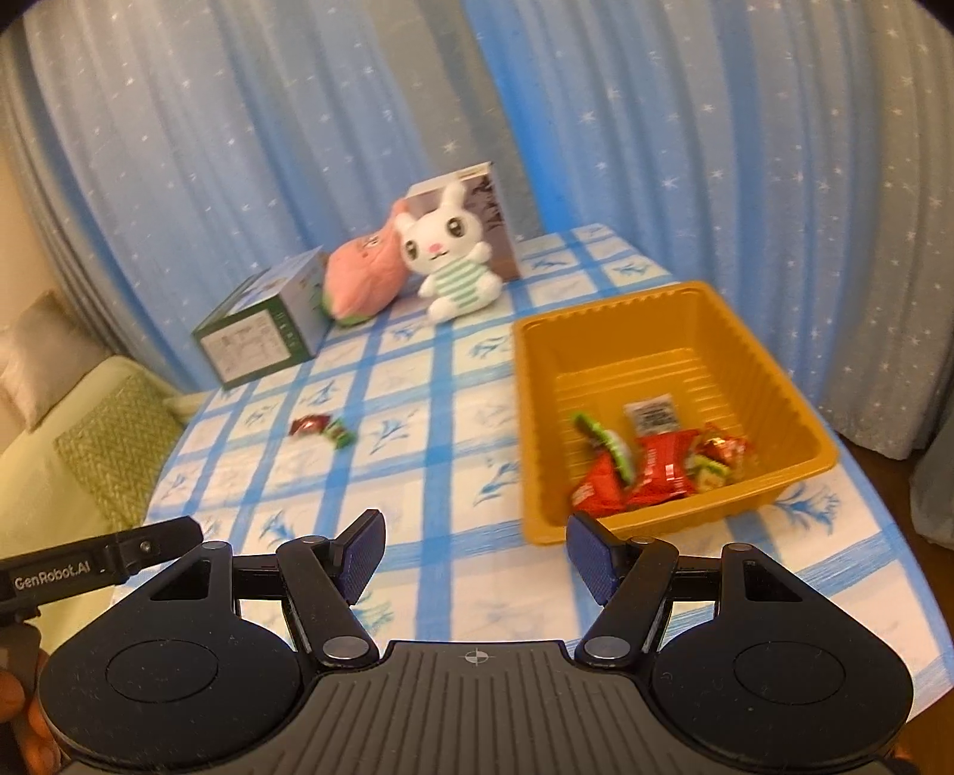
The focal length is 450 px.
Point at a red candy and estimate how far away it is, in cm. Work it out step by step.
Position in the image: (597, 496)
Endpoints: (571, 494), (618, 478)
Apparent size = sqrt((618 - 571)^2 + (494 - 478)^2) = 50 px
Physical size: about 3.7 cm
Distance from the camera = focal length * physical size / apparent size = 450 * 3.7 / 50 = 33.3 cm
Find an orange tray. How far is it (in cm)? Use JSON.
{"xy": [601, 356], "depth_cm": 46.5}
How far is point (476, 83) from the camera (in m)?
0.659
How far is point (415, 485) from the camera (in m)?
0.424
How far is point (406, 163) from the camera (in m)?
0.848
